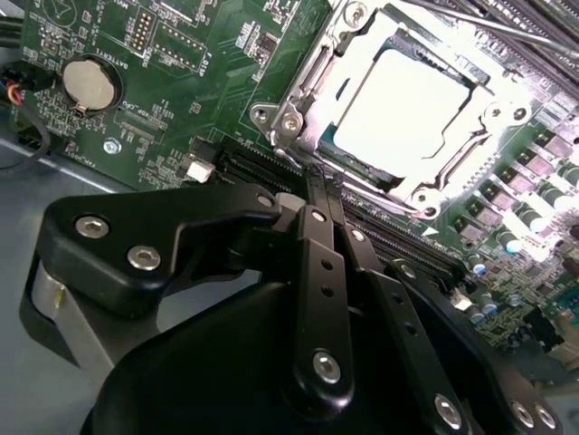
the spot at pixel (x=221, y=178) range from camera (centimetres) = 16.0
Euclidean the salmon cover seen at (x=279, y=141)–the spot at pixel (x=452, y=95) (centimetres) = Can't see any salmon cover.
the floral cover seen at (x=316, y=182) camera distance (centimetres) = Not visible.
